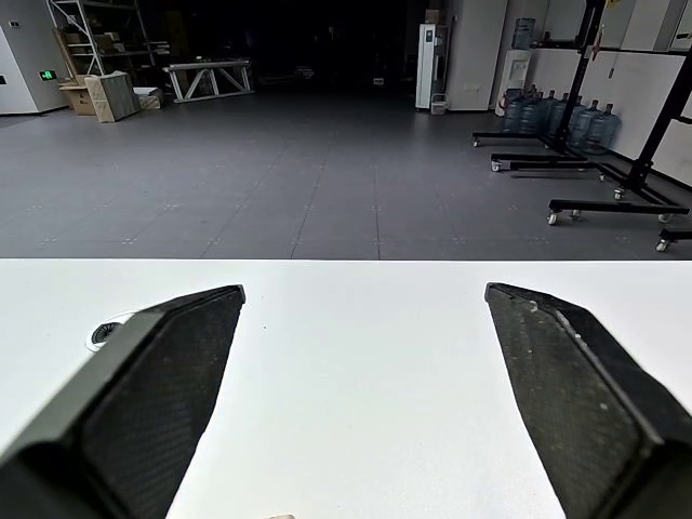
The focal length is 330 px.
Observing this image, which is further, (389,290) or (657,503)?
(389,290)

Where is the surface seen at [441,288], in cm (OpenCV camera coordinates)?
(10.1, 1.3, 38.7)

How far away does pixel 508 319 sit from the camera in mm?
87

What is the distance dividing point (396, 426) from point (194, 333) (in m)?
0.216

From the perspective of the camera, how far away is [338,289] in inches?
15.37

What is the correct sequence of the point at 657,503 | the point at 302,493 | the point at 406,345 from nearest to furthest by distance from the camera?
the point at 657,503, the point at 302,493, the point at 406,345

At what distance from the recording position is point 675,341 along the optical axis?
1.035ft

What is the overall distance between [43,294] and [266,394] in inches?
12.89

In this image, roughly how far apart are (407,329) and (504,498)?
6.26 inches

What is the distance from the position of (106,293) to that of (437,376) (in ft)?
1.271

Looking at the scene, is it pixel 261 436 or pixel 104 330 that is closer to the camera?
pixel 261 436

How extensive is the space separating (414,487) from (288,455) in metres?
0.090

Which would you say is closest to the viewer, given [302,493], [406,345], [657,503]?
[657,503]

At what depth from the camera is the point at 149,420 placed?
6.1 centimetres

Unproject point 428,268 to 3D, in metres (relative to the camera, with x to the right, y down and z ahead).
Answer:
(0.093, -0.010, 0.420)

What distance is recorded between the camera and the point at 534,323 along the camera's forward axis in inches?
2.96

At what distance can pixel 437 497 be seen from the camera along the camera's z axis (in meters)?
0.212

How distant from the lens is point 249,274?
0.418 metres

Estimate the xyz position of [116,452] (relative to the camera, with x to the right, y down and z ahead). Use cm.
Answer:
(-3.9, 2.8, 5.3)

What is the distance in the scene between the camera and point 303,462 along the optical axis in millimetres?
232

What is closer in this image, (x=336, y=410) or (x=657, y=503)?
(x=657, y=503)

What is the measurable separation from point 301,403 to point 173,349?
220 millimetres

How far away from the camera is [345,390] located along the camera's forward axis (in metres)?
0.279
